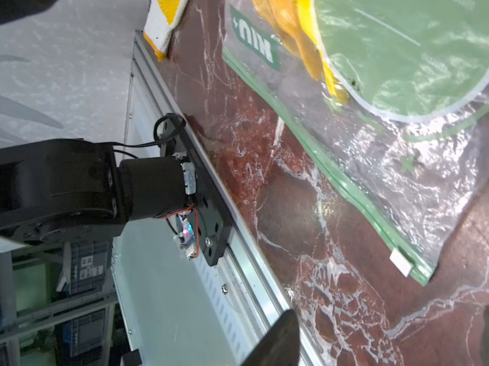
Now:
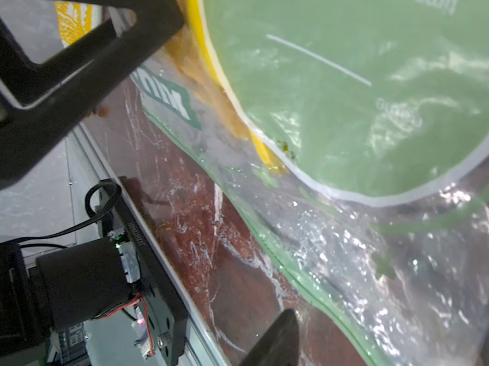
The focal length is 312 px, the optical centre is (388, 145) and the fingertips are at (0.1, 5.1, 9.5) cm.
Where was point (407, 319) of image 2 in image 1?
[417, 200]
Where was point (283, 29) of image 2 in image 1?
[366, 6]
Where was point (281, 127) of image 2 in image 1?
[353, 69]
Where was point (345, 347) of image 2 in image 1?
[366, 230]
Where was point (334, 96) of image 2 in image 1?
[394, 51]
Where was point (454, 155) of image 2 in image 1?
[462, 91]
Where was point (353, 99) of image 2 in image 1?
[406, 53]
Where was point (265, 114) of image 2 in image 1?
[343, 59]
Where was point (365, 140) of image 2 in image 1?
[410, 80]
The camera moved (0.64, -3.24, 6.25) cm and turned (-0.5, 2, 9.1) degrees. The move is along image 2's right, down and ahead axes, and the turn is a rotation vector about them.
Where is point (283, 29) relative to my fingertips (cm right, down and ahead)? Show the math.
Same point in image 1: (366, 6)
Lens distortion: small
Without the rotation = (366, 6) rotated by (0.5, -2, -9.1) degrees = (333, 8)
Disparity in x = 333 - 283 = 50 px
Pixels from centre = 333 - 388 = -55 px
Depth = (focal length · move right - pixels from centre · move ahead) / disparity = (312 · 0.64 - (-55) · 6.25) / 50 = (199.68 - (-343.75)) / 50 = 543.43 / 50 = 10.9 cm
Right of the camera ≈ -3.7 cm
Down from the camera ≈ -3.8 cm
Offset = (right, down, depth) - fingertips = (-3.7, -3.8, 10.9) - (0.1, 5.1, 9.5) = (-3.8, -8.9, 1.4) cm
If I closed now, would that point be between the fingertips? no
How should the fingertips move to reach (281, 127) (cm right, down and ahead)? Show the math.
Same point in image 1: (353, 69)
Lens distortion: small, but non-square pixels can throw off triangulation
Depth ≈ 11.3 cm
Right of the camera = (x - centre x) · depth / focal length = (281 - 388) · 11.3 / 312 = -3.9 cm
Down from the camera = (y - centre y) · depth / focal length = (127 - 145) · 11.3 / 312 = -0.7 cm
Offset = (right, down, depth) - fingertips = (-3.9, -0.7, 11.3) - (0.1, 5.1, 9.5) = (-4.0, -5.8, 1.8) cm
If I closed now, would that point be between the fingertips? no
